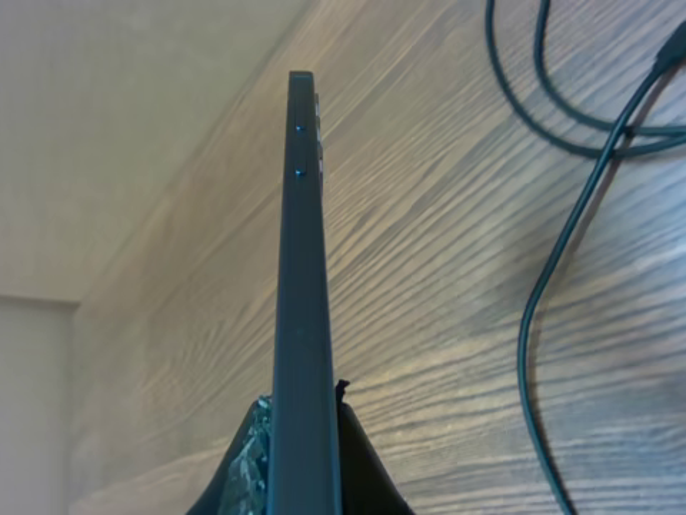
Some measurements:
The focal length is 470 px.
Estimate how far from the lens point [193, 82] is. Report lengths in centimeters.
Roughly 53.3 cm.

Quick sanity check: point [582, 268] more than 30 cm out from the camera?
No.

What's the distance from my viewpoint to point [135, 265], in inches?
Its depth is about 29.0 in.

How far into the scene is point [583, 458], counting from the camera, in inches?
Approximately 9.4 in.

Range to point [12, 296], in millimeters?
936 mm, roughly.

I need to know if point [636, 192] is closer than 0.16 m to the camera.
No.

